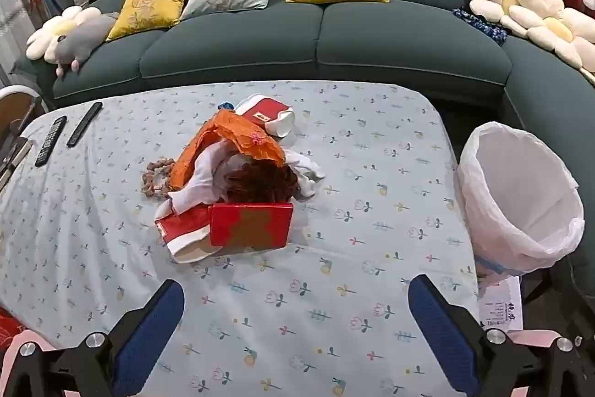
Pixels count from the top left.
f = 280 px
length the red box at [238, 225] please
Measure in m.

approx. 0.09 m

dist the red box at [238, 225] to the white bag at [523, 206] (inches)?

approx. 22 in

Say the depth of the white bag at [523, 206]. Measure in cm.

approx. 44 cm

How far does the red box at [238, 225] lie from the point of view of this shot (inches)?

approx. 12 in

